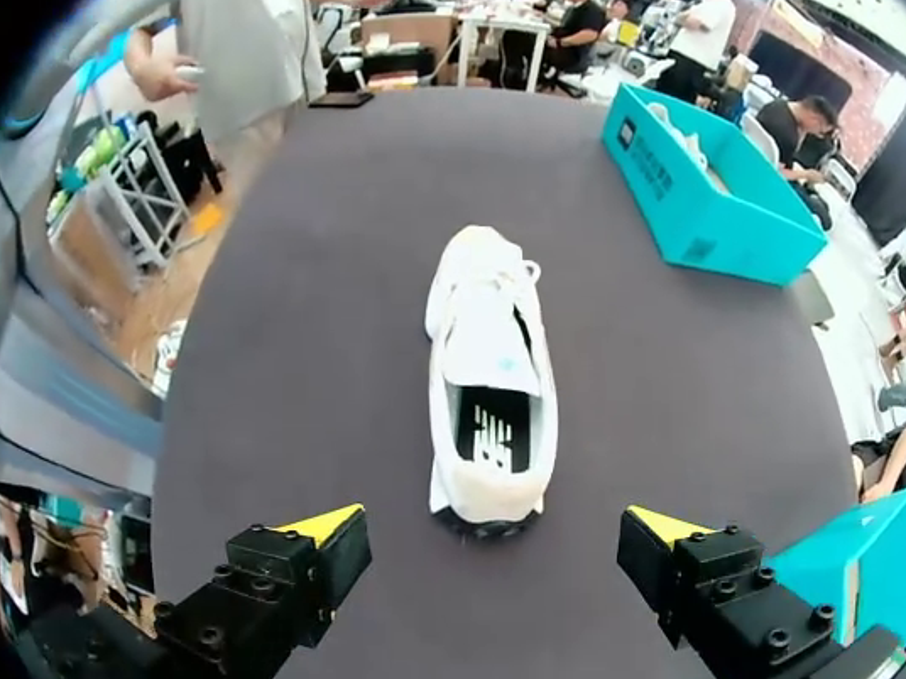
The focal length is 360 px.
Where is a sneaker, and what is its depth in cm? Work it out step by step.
Location: (489, 365)
Edges: (427, 382), (552, 380)
Span in the image = √((552 − 427)² + (382 − 380)²) = 125 px
True span ≈ 8.9 cm
Distance from the camera = focal length × true span / span in the image = 360 × 8.9 / 125 = 25.6 cm
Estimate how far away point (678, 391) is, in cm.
35.9
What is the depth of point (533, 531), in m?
0.29
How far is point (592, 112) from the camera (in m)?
0.65
